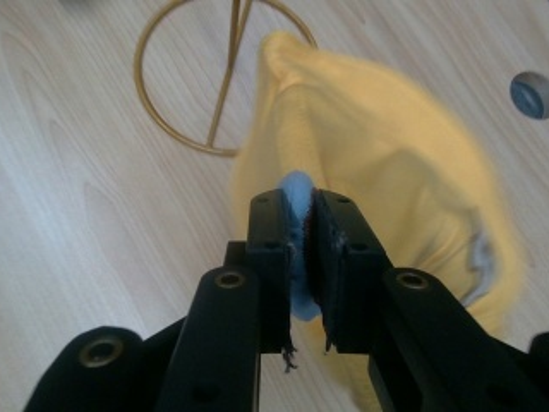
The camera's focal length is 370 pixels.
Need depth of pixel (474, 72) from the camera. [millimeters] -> 354
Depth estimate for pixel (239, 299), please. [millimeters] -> 67
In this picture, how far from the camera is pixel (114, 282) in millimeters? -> 272
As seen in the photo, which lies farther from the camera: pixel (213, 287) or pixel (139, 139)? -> pixel (139, 139)
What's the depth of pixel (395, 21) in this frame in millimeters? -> 353
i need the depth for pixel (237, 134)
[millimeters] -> 308
